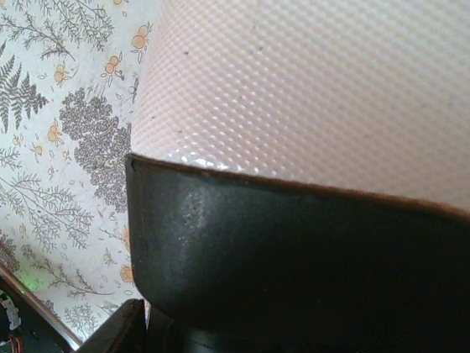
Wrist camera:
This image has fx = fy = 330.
1. Say whether the white shell at (310, 85) is left of the gripper. True or false?
False
2. Say whether the black fitting at (285, 252) is left of the gripper. True or false?
False
3. In the wrist-mounted camera's frame, is an up or a down shift needed to point at the white shell at (310, 85)? Tell me briefly.
Nudge it up.
4. To aim the TCP right at the black fitting at (285, 252), is that up or down in the image? Tell me briefly.
Move up in the image.
